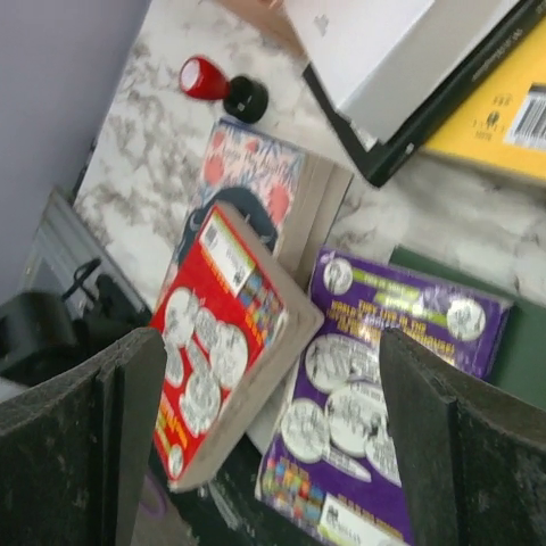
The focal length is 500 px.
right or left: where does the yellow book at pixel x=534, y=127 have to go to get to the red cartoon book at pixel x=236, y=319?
left
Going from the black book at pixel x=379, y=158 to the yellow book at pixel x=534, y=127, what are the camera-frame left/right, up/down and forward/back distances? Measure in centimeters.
6.8 cm to the right; 0.2 cm up; 5.8 cm back
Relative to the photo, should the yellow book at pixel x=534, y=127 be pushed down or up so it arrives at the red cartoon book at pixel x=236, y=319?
down
